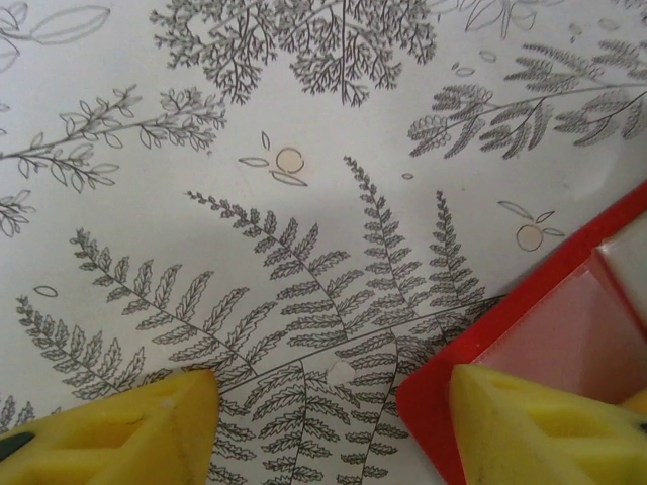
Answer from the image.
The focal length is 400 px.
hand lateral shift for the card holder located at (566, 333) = 6.5 centimetres to the right
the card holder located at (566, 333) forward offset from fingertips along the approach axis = 1.8 centimetres
